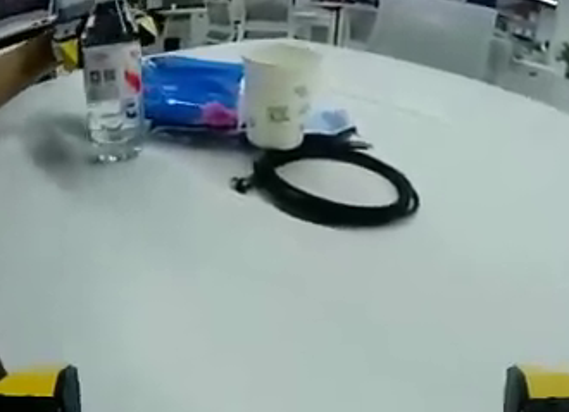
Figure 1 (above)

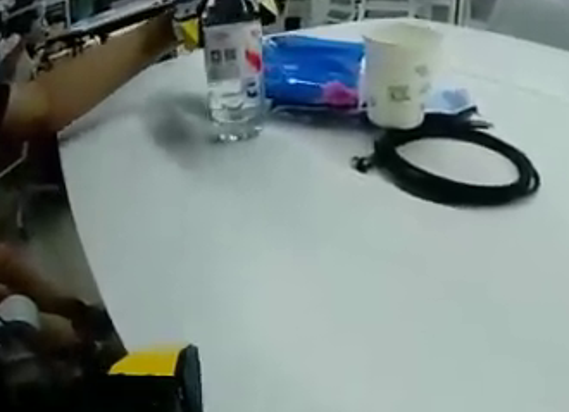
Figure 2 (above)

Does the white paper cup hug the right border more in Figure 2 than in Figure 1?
yes

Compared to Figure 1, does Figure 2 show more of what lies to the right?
no

